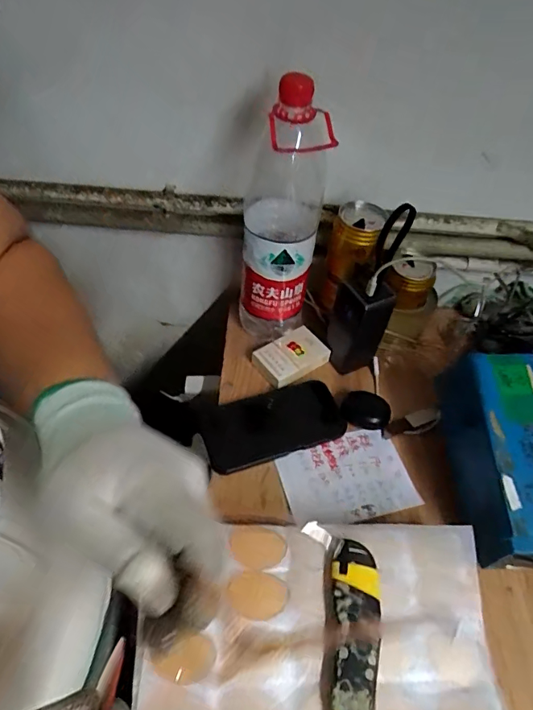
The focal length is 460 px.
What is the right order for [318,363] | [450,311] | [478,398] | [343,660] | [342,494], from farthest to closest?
[450,311], [318,363], [342,494], [478,398], [343,660]

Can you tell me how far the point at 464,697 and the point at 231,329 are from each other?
470mm

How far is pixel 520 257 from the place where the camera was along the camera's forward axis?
2.110 ft

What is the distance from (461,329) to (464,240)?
127 millimetres

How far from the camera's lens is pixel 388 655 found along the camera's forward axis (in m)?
0.372

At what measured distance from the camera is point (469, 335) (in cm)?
67.3

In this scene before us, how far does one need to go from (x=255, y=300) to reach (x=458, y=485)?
0.317 meters

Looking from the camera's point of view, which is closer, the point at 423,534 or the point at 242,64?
the point at 423,534

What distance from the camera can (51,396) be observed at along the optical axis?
0.912ft

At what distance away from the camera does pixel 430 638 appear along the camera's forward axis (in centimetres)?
38.1

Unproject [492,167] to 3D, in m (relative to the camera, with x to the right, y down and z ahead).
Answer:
(0.284, -0.236, 0.583)

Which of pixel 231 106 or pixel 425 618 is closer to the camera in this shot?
pixel 425 618

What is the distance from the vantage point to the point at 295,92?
0.422 metres

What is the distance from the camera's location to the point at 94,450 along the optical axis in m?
0.247

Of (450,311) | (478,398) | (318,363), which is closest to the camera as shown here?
(478,398)

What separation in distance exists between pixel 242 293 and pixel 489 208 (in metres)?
0.415

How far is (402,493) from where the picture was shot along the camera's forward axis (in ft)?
1.694

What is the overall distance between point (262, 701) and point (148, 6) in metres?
0.722

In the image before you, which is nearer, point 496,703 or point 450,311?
point 496,703

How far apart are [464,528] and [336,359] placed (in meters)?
0.276

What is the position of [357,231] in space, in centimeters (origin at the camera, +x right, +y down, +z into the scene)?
(10.5, -14.2, 53.5)

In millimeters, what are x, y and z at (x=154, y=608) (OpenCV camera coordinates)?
(-52, 118, 216)

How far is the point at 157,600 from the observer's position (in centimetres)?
21.6
